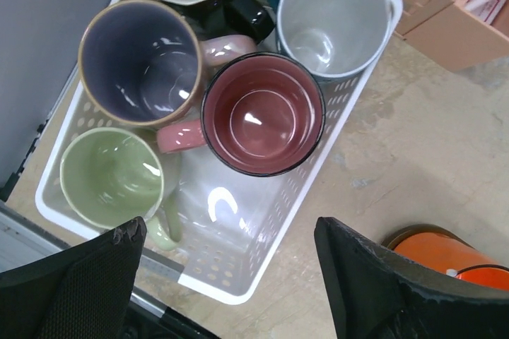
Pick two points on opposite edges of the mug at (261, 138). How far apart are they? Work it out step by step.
Physical size: about 8.1 cm
Opposite edges: (209, 85), (291, 169)
Size in the image = sqrt((291 - 209)^2 + (169 - 85)^2) = 117 px
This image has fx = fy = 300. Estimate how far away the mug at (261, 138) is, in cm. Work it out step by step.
Distance = focal length * physical size / size in the image = 300 * 8.1 / 117 = 20.8 cm
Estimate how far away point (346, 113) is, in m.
0.246
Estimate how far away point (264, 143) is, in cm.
22.8
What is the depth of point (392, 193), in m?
0.340
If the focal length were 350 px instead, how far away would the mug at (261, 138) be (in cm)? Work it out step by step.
Distance = focal length * physical size / size in the image = 350 * 8.1 / 117 = 24.2 cm
